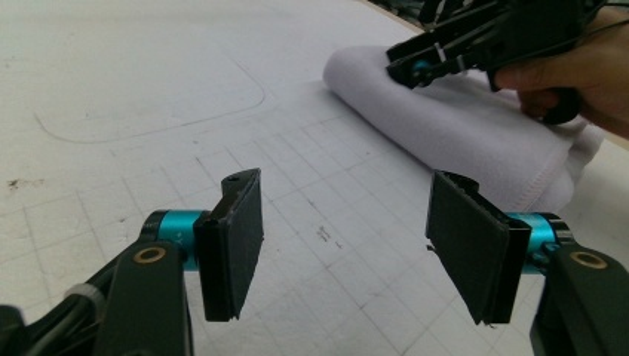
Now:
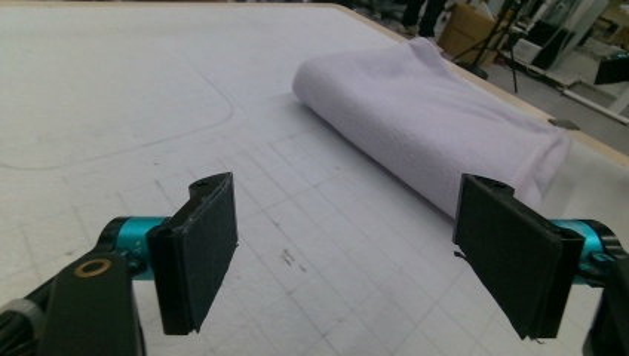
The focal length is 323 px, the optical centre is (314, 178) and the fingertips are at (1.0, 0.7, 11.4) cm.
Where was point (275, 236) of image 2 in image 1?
[311, 214]
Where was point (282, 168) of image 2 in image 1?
[315, 151]
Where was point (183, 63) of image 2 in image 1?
[215, 49]
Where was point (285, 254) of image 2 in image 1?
[321, 231]
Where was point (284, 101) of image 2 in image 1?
[314, 88]
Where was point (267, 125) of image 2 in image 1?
[299, 110]
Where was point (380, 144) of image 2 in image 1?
[410, 132]
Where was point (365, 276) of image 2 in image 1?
[398, 255]
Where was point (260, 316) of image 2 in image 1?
[300, 286]
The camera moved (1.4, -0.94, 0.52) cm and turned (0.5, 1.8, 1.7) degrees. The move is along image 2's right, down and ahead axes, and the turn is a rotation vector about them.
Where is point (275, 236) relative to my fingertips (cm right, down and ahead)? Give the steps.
Same point in image 1: (311, 214)
Lens distortion: small
Without the rotation = (311, 214) rotated by (-0.5, -1.8, -1.7) degrees = (302, 217)
Parallax in x = 302 - 275 = 27 px
Pixels from centre = 302 - 314 = -12 px
Depth = (focal length * move right - pixels from centre * move ahead) / parallax = (323 * 1.4 - (-12) * 0.52) / 27 = (452.2 - (-6.24)) / 27 = 458.44 / 27 = 17.0 cm
Right of the camera = (x - centre x) * depth / focal length = (275 - 314) * 17.0 / 323 = -2.1 cm
Down from the camera = (y - centre y) * depth / focal length = (236 - 178) * 17.0 / 323 = 3.1 cm
From the fingertips = (right, down, depth) - fingertips = (-2.1, 3.1, 17.0) - (1.0, 0.7, 11.4) = (-3.1, 2.4, 5.6) cm
Is that point where the fingertips would close? no
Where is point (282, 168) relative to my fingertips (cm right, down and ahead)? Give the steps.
Same point in image 1: (315, 151)
Lens distortion: small
Without the rotation = (315, 151) rotated by (-0.5, -1.8, -1.7) degrees = (304, 154)
Parallax in x = 304 - 282 = 22 px
Pixels from centre = 304 - 314 = -10 px
Depth = (focal length * move right - pixels from centre * move ahead) / parallax = (323 * 1.4 - (-10) * 0.52) / 22 = (452.2 - (-5.2)) / 22 = 457.4 / 22 = 20.8 cm
Right of the camera = (x - centre x) * depth / focal length = (282 - 314) * 20.8 / 323 = -2.1 cm
Down from the camera = (y - centre y) * depth / focal length = (168 - 178) * 20.8 / 323 = -0.6 cm
From the fingertips = (right, down, depth) - fingertips = (-2.1, -0.6, 20.8) - (1.0, 0.7, 11.4) = (-3.1, -1.3, 9.4) cm
Is that point where the fingertips would close? no
